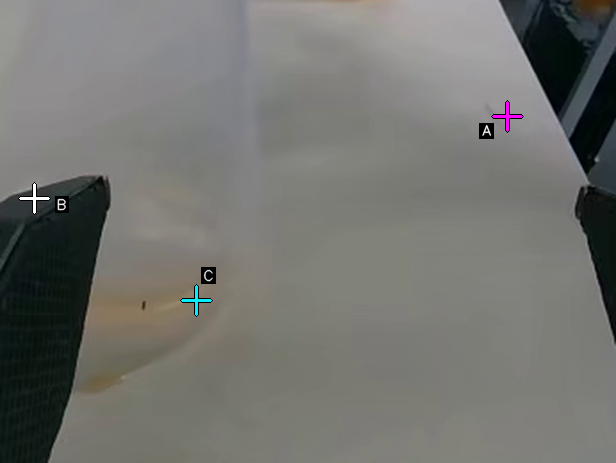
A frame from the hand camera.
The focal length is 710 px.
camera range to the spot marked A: 40.1 centimeters.
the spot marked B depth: 8.7 centimeters.
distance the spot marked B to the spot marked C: 14.9 centimeters.
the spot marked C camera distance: 23.3 centimeters.
